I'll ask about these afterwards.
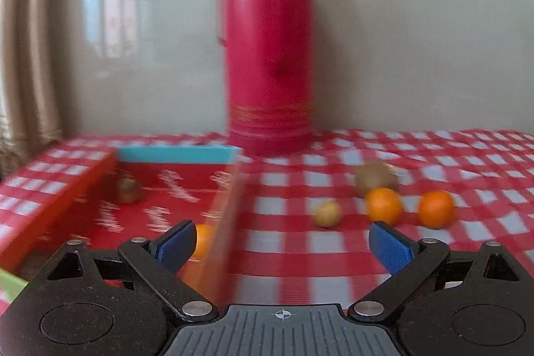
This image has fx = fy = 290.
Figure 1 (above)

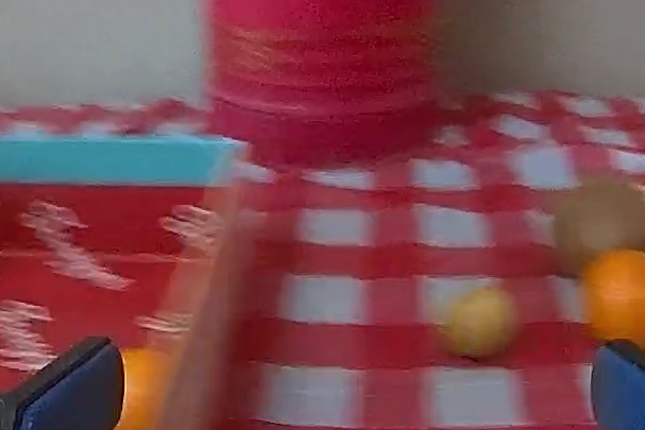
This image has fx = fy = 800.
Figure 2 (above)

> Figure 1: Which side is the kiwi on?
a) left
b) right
b)
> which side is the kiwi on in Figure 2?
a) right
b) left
a)
